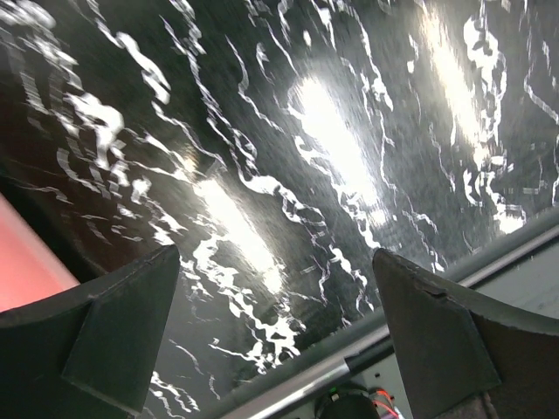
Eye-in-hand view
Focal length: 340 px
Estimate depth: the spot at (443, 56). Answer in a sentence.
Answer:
It's 28 cm away.
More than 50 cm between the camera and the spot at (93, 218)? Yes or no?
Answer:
no
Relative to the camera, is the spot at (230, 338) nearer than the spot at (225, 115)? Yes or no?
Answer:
no
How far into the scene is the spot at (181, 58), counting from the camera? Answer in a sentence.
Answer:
Its depth is about 26 cm.
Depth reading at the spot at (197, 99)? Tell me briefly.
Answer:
Roughly 27 cm.
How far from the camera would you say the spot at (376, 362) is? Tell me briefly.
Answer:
37 cm, roughly.
